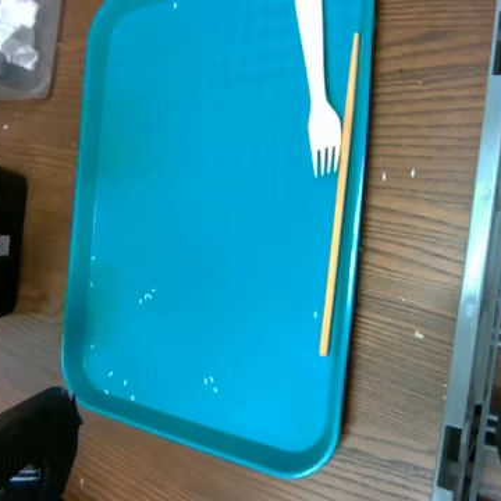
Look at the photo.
The fork — how far ahead of the fingertips along the approach axis (centimetres)? Round it. Just the number.
Answer: 28
Is the fork right of the gripper or left of it?
Answer: right
Is the gap between the fingertips and the teal tray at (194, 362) smaller than 69 cm?
Answer: Yes
